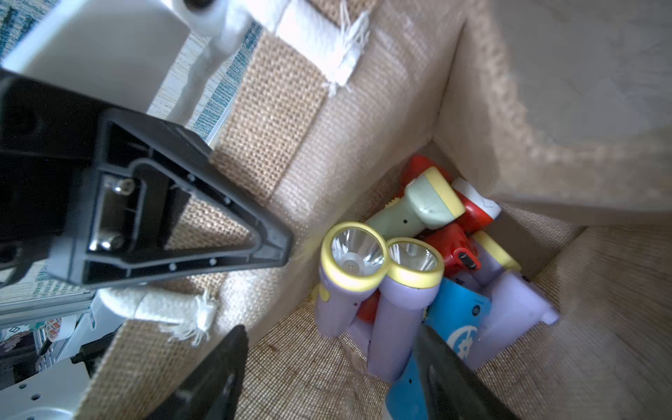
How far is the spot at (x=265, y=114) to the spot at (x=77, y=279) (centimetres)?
~9.2 cm
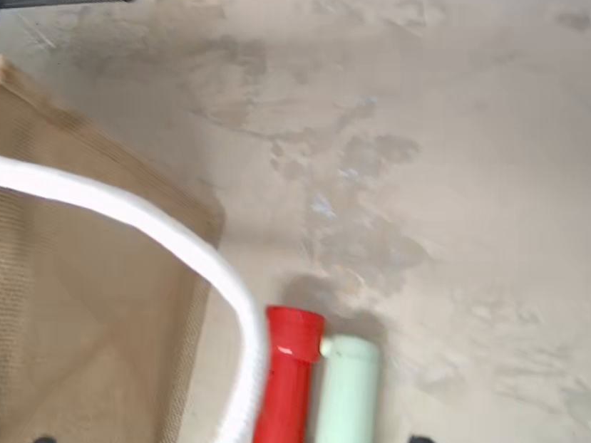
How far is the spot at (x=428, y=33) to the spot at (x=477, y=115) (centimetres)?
~8.9 cm
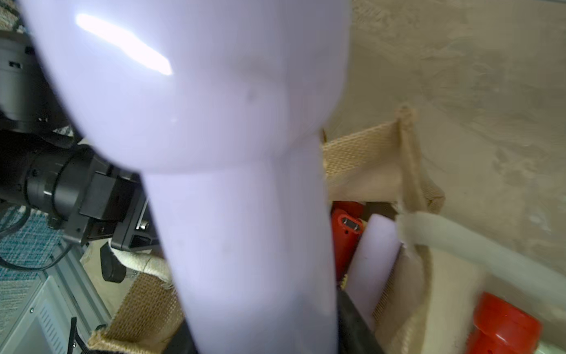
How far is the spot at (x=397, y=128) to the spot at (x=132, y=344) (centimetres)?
~21.0 cm
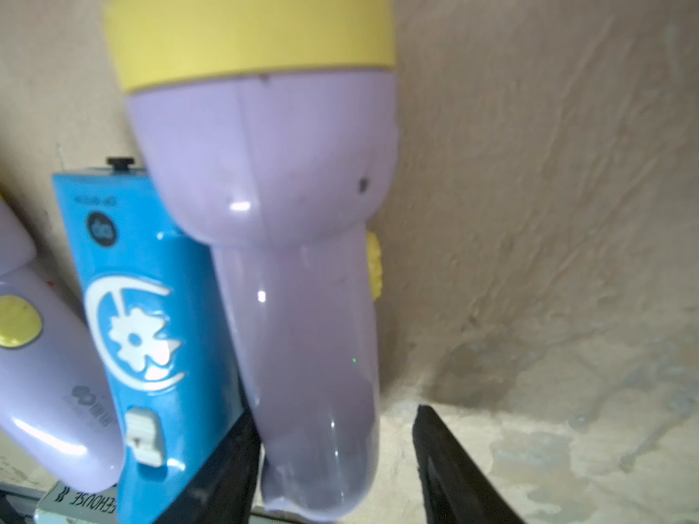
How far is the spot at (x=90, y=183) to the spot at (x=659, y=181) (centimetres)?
~12.8 cm
